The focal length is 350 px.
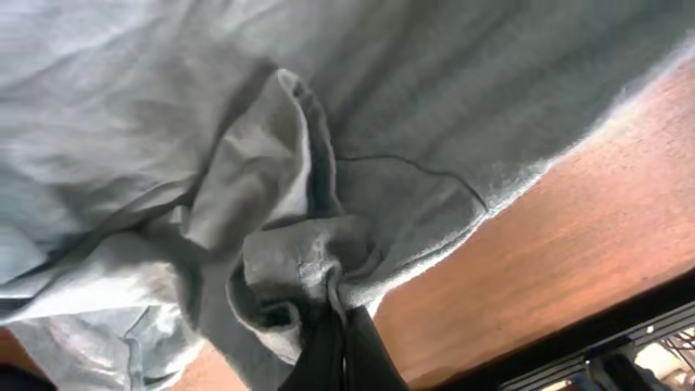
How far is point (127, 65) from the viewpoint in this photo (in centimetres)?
12.2

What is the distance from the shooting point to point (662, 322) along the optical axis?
1.021 ft

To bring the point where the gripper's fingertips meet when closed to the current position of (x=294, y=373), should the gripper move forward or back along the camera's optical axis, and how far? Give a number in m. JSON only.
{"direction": "back", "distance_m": 0.035}

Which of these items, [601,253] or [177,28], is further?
[601,253]

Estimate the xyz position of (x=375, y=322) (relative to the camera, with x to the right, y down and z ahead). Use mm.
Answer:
(19, 93, 261)

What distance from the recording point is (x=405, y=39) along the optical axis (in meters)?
0.134

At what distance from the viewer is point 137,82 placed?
12.6 cm

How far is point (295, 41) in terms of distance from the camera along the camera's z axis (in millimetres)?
131

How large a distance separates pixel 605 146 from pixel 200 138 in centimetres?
20.8

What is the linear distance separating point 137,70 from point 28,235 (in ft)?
0.264

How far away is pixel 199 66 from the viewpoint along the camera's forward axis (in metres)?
0.128

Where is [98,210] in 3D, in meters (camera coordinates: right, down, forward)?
(-0.103, 0.006, 0.143)

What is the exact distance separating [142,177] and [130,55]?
0.047 metres

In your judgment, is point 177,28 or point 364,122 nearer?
point 177,28

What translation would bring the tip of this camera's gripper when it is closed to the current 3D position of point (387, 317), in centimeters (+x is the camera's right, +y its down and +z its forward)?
(2.9, 5.6, 16.4)

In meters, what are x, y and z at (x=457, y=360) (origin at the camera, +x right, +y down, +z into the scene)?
(0.101, 0.153, 0.327)

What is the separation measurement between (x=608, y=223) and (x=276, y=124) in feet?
0.768

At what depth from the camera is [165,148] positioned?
14.0 centimetres

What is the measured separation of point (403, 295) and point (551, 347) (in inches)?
7.40

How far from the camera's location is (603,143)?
19.3 centimetres

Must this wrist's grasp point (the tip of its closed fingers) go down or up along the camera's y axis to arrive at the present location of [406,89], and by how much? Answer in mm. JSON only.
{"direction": "up", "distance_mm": 76}

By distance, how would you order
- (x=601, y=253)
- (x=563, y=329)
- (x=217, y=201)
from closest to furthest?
(x=217, y=201) → (x=601, y=253) → (x=563, y=329)

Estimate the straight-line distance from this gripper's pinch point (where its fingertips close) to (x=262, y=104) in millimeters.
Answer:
84

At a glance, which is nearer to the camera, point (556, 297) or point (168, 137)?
point (168, 137)

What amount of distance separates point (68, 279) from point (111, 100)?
0.071 m

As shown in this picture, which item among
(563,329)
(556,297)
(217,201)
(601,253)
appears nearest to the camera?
(217,201)

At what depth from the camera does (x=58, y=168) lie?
132 millimetres
